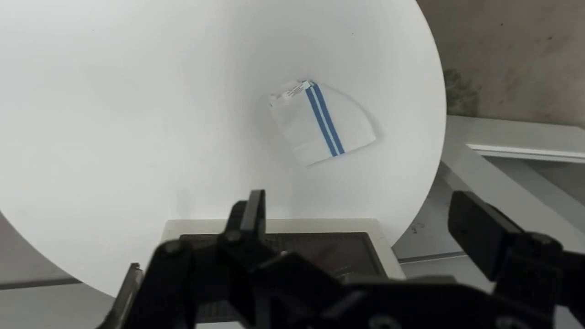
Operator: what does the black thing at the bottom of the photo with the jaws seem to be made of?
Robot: it looks like it's made of hard plastic or metal.
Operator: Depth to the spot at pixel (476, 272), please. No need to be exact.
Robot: 102 centimetres
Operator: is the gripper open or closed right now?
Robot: the gripper is open, with its two jaws spread apart.
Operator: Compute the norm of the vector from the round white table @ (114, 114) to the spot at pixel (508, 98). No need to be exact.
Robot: 156 centimetres
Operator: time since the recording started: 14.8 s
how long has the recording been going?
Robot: 14.8 seconds
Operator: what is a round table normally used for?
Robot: it's normally used for putting things on, like food or work items.
